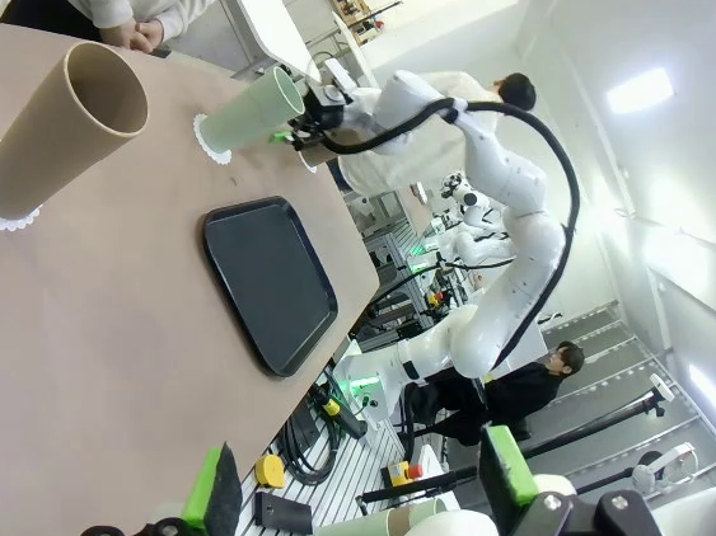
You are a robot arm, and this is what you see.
camera distance: the table at pixel (80, 344) less than point (389, 47)? Reply YES or NO.

YES

depth check: point (665, 264) vs point (366, 334), which is farther

That would be point (665, 264).

Point (127, 428) — depth? I need it in m.

Roughly 0.37 metres.

How far does point (415, 29) lie from the point of view of this shot? I need it in m.

Point (415, 29) sits about 3.76 metres away.

When you look at this picture and think about how far things are from the camera, which would you say is nearer, point (167, 393) or point (246, 147)?

That would be point (167, 393).

Length of the straight line joining point (665, 264) and the table at pixel (80, 344)? I need it in m.

Approximately 4.36 metres.

